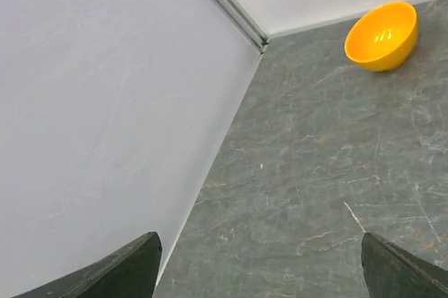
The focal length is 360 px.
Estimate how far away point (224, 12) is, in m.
0.823
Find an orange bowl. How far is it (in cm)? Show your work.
Pixel: (382, 39)
Opposite edges: (363, 66), (406, 3)
Size in pixels = √((406 - 363)² + (66 - 3)²) = 76 px
Real size ≈ 11.3 cm
Distance = focal length × real size / size in pixels = 360 × 11.3 / 76 = 53.5 cm
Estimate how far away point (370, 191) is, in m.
0.495
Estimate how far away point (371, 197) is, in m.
0.491
